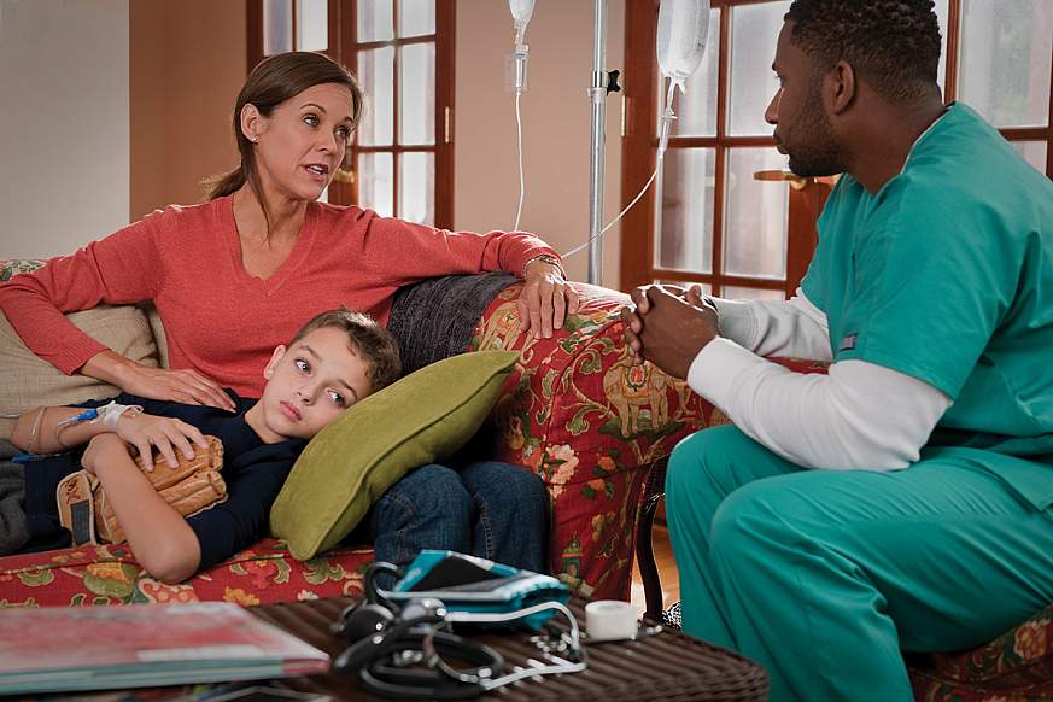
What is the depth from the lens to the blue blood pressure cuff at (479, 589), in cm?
128.0
